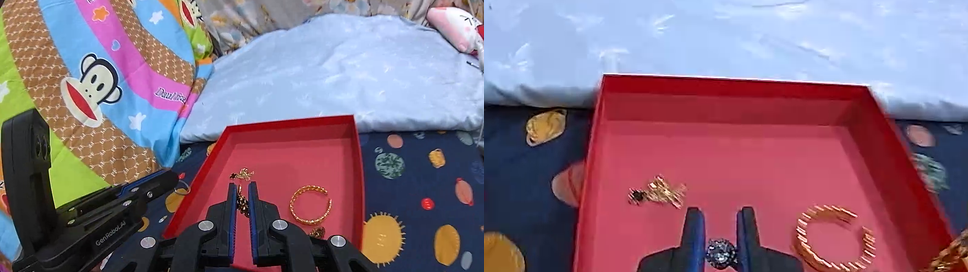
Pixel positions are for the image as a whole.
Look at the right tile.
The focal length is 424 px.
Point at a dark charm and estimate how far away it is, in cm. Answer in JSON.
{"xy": [659, 191], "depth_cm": 31.1}
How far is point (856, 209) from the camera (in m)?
0.32
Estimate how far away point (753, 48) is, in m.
0.43
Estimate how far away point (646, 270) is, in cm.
9.2
